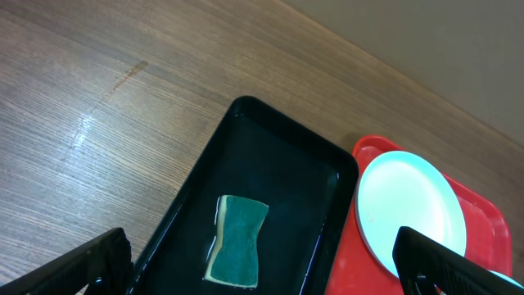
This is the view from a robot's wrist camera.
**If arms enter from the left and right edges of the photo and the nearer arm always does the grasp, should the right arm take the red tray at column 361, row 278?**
yes

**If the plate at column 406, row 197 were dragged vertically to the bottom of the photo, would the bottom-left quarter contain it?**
no

